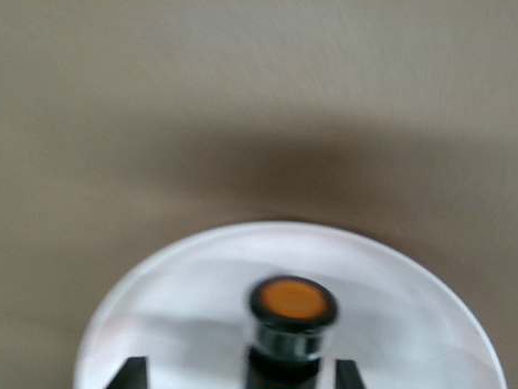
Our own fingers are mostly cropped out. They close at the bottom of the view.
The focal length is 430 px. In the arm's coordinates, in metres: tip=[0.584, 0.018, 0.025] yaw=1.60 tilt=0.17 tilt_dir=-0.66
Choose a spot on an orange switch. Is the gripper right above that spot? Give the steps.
Orange switch: pixel (289, 365)
Spot straight below the gripper: (244, 378)
Error right in the picture ≈ 0.018 m
Error up in the picture ≈ 0.012 m
Picture right, in the arm's axes = (cos(yaw), sin(yaw)) = (cos(1.60), sin(1.60)) = (-0.029, 1.000)
Picture up, in the arm's axes = (-sin(yaw), cos(yaw)) = (-1.000, -0.029)
Move = error right × picture right + error up × picture up = 0.018 × (-0.029, 1.000) + 0.012 × (-1.000, -0.029) = (-0.013, 0.018) m
Target = tip + move = (0.584, 0.018) + (-0.013, 0.018) = (0.571, 0.036) m
Length of the move = √((-0.013)² + 0.018²) = 0.022 m
Lined up (within 0.02 m)? 0.022 ≥ 0.02, so no
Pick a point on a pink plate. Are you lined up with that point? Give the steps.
Pink plate: pixel (192, 286)
Spot straight below the gripper: (244, 378)
Error right in the picture ≈ -0.023 m
Error up in the picture ≈ 0.030 m
Picture right, in the arm's axes = (cos(yaw), sin(yaw)) = (cos(1.60), sin(1.60)) = (-0.029, 1.000)
Picture up, in the arm's axes = (-sin(yaw), cos(yaw)) = (-1.000, -0.029)
Move = error right × picture right + error up × picture up = -0.023 × (-0.029, 1.000) + 0.030 × (-1.000, -0.029) = (-0.029, -0.024) m
Target = tip + move = (0.584, 0.018) + (-0.029, -0.024) = (0.555, -0.006) m
Length of the move = √((-0.029)² + (-0.024)²) = 0.038 m
Lined up (within 0.02 m)? 0.038 ≥ 0.02, so no
